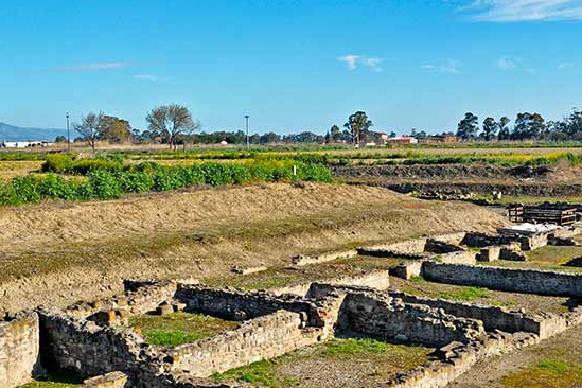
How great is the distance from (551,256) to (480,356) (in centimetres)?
1715

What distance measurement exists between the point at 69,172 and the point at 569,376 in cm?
4426

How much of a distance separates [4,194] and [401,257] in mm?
17920

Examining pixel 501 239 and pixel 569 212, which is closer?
pixel 501 239

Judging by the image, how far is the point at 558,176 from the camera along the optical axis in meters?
66.1

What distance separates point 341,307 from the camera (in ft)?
66.6

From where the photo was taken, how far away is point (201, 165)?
49026 mm

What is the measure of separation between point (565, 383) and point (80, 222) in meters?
24.2

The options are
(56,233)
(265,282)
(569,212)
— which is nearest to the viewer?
(265,282)

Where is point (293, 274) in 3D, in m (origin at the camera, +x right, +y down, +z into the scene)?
(0.09, 2.81, 27.13)

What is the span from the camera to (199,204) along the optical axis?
4102 cm

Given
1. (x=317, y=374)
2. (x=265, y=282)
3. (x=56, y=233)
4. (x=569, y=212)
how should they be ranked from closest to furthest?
(x=317, y=374) < (x=265, y=282) < (x=56, y=233) < (x=569, y=212)

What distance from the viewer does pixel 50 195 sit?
124 ft

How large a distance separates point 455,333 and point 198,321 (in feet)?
22.1

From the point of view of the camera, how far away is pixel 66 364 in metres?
16.5

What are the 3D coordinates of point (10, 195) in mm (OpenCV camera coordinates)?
(-12555, 97, 35551)

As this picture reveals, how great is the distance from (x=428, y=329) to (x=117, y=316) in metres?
7.82

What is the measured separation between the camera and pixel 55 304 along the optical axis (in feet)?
79.2

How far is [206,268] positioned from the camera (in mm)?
29849

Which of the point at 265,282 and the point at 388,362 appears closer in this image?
the point at 388,362

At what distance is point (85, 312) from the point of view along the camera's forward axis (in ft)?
64.5

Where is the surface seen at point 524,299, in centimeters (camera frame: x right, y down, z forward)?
(736, 333, 2414)

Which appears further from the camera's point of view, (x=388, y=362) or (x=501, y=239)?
(x=501, y=239)
